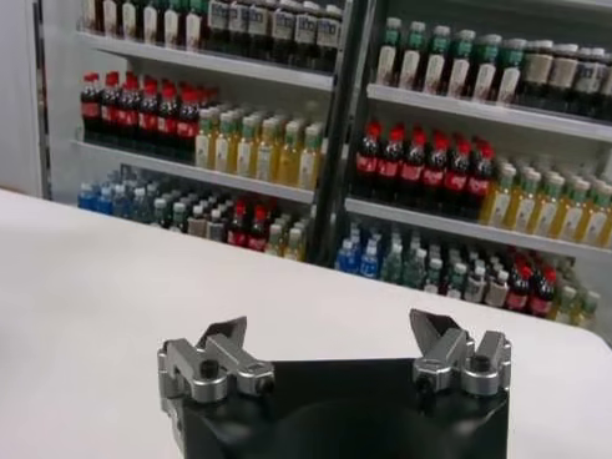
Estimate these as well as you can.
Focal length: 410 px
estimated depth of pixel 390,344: 49.0 cm
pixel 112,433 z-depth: 32.6 cm
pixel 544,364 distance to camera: 49.9 cm
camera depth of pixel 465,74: 121.1 cm
